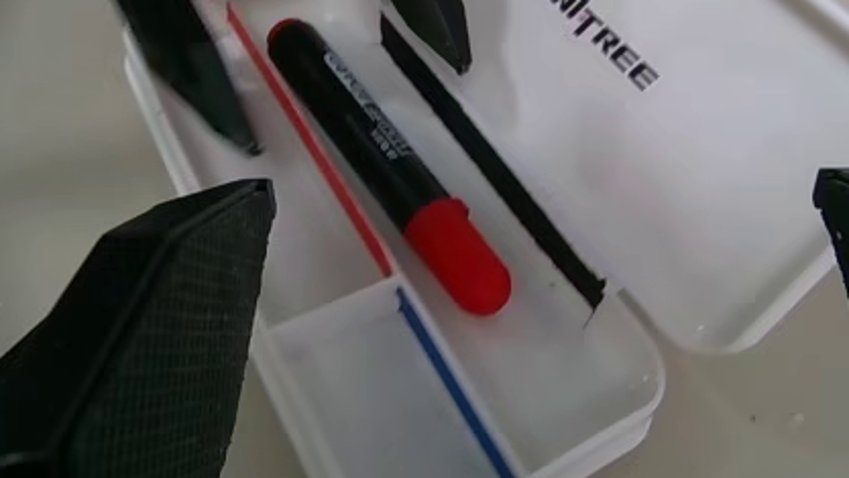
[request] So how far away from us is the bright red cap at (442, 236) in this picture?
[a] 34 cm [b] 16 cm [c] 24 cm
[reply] c
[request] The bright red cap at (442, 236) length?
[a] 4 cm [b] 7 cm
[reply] a
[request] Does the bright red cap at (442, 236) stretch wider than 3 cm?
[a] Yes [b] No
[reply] b
